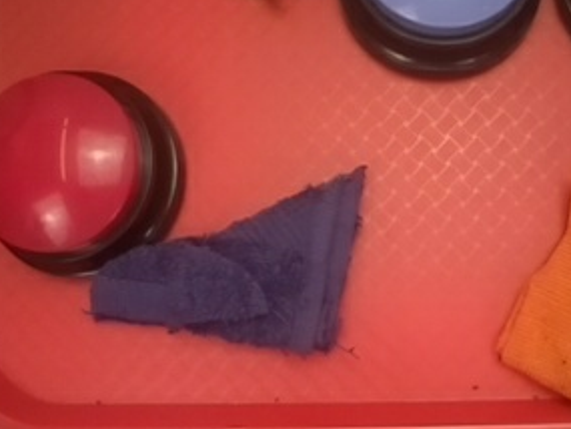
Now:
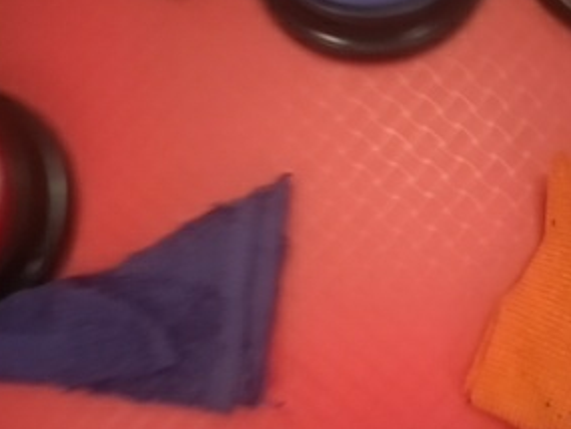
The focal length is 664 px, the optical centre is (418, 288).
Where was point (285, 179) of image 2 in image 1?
[361, 170]
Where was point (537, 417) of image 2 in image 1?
[555, 372]
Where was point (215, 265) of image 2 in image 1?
[301, 236]
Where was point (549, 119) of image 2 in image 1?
out of view
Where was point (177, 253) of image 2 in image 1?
[270, 225]
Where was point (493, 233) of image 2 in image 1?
[525, 224]
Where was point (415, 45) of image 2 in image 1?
[471, 68]
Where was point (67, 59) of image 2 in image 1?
[181, 59]
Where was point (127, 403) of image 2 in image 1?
[219, 345]
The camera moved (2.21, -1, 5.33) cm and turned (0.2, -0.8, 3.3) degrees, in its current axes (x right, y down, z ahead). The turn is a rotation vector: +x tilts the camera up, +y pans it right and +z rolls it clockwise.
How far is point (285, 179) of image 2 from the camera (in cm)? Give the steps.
Match in image 1: (361, 170)
Lens distortion: small
Without the rotation = (361, 170) rotated by (-0.2, 0.8, -3.3) degrees = (364, 176)
Disparity in x = 364 − 285 = 79 px
Pixels from centre = 364 − 418 = -54 px
Depth = (focal length × move right − pixels from centre × move ahead) ÷ disparity = (664 × 2.21 − (-54) × 5.33) ÷ 79 = (1467.44 − (-287.82)) ÷ 79 = 1755.26 ÷ 79 = 22.2 cm
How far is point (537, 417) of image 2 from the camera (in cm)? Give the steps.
Match in image 1: (555, 372)
Lens distortion: small
Without the rotation = (555, 372) rotated by (-0.2, 0.8, -3.3) degrees = (569, 366)
Disparity in y = 366 − 417 = -51 px
Pixels from centre = 366 − 288 = 78 px
Depth = (focal length × move down − pixels from centre × move ahead) ÷ disparity = (664 × (-1) − 78 × 5.33) ÷ (-51) = (-664 − 415.74) ÷ (-51) = -1079.74 ÷ (-51) = 21.2 cm
